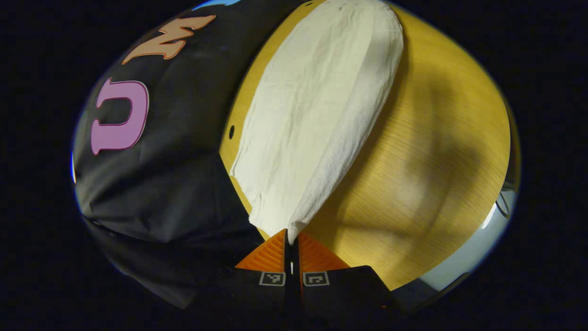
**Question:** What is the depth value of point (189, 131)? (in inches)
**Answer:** 19.8 inches

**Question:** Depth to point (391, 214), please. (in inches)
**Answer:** 4.4 inches

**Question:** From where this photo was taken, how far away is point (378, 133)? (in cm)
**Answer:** 12.9 centimeters

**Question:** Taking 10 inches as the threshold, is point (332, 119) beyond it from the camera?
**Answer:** Nope

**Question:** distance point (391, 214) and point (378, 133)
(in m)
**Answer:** 0.089 meters

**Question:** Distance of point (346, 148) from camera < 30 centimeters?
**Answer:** Yep

